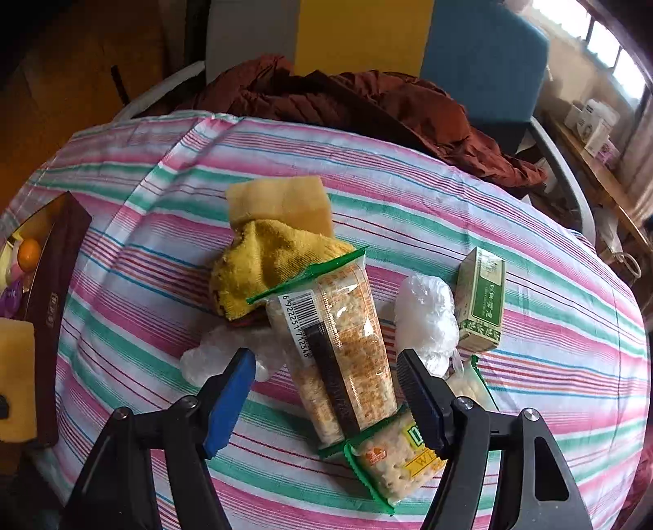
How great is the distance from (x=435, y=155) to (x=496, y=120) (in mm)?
537

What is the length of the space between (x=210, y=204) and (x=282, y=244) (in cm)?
12.9

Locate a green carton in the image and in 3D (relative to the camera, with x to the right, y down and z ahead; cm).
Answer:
(482, 302), at (10.7, 1.1, 14.8)

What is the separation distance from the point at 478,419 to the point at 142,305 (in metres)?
0.221

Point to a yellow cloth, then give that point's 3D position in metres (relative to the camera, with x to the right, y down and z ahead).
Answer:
(265, 265), at (-0.030, -0.010, 0.123)

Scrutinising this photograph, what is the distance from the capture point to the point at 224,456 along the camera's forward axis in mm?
125

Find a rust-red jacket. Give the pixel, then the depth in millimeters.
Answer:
[367,102], 292 millimeters

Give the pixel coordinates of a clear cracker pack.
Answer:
[335, 347]

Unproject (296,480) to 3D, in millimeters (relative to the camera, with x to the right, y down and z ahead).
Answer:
(-18, 123, 123)

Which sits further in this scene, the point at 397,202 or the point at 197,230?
the point at 397,202

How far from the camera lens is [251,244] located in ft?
0.412

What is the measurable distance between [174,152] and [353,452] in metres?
0.358

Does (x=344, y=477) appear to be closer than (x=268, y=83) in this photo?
Yes

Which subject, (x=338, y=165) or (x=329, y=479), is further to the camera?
(x=338, y=165)

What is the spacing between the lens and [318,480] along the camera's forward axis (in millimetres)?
123

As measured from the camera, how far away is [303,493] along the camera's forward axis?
0.118m

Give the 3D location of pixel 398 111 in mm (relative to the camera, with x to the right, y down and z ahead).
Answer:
(111, -263, 302)

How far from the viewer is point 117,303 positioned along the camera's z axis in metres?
0.160

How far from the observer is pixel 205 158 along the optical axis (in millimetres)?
234

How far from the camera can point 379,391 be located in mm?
126

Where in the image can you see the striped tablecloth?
(551, 367)

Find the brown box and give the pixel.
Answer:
(53, 285)

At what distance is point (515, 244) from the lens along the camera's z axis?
0.209 metres
